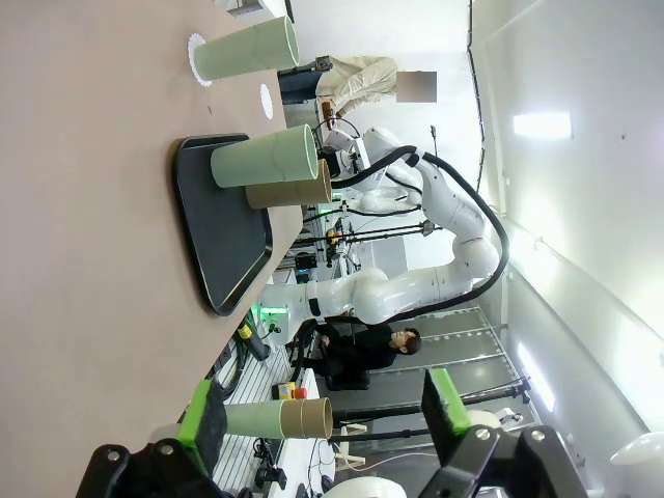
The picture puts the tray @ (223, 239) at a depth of 0.58 meters.
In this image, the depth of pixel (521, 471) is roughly 0.08 meters.
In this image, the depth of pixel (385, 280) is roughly 1.05 meters.
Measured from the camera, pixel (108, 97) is 0.32 meters away.
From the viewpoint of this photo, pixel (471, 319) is 4.53 meters away.
